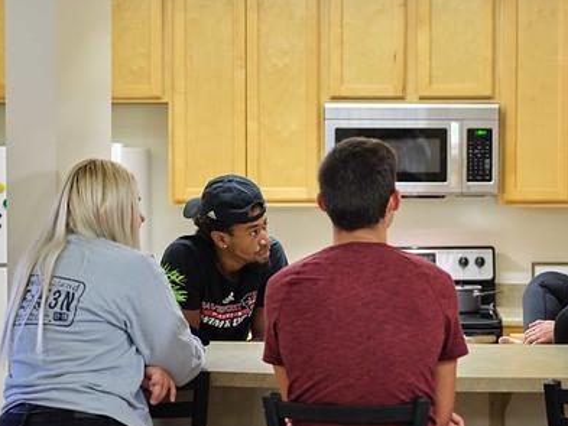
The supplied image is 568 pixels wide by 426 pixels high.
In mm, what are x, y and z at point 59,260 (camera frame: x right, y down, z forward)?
(-472, 101, 2586)

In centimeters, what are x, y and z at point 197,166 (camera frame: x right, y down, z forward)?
(-38, -20, 532)

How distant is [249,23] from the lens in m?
5.27

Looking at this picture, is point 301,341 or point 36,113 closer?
point 301,341

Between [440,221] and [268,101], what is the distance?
101cm

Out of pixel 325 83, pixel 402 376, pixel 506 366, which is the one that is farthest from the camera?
pixel 325 83

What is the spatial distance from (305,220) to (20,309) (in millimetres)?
3125

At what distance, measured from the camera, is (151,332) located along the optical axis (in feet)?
8.54

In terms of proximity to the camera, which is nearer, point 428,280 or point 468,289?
point 428,280

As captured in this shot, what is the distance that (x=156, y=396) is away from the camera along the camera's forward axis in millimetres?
2655

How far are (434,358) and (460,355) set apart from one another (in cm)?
9

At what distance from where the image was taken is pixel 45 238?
8.73ft

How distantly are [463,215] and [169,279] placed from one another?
2567 mm

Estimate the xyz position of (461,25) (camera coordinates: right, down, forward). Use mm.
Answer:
(770, -815, 5176)

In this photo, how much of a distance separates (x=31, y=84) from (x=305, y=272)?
1.04 m

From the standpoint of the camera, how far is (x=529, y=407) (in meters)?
3.01

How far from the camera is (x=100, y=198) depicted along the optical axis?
8.63ft

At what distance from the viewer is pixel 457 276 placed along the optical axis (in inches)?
217

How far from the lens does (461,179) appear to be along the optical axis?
518cm

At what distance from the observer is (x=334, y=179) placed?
8.16ft

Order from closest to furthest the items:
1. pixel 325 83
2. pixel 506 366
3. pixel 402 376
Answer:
1. pixel 402 376
2. pixel 506 366
3. pixel 325 83

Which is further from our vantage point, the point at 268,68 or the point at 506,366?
the point at 268,68

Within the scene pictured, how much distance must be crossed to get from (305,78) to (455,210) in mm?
971
